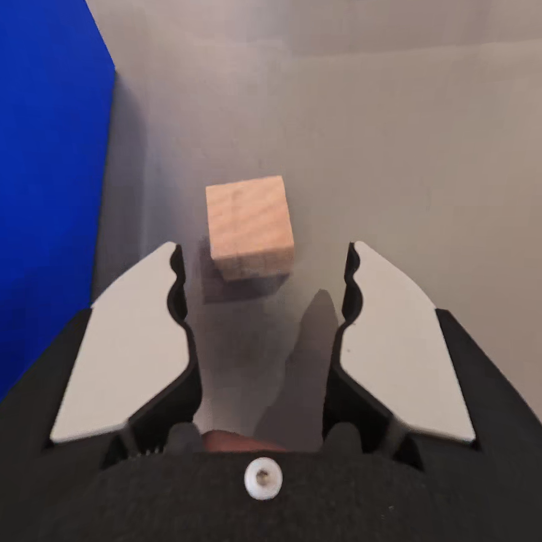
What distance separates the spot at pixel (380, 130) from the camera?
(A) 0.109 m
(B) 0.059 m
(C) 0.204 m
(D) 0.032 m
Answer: C
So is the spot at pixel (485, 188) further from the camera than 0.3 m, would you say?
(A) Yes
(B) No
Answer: B
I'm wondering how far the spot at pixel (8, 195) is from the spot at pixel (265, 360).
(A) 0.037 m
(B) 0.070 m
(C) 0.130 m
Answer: C
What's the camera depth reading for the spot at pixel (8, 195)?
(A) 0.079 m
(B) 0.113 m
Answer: B
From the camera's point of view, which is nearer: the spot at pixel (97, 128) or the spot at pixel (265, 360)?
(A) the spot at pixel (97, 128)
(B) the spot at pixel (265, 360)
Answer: B
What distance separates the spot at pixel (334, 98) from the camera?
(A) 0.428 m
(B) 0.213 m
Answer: B
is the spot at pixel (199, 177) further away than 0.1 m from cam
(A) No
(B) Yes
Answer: B
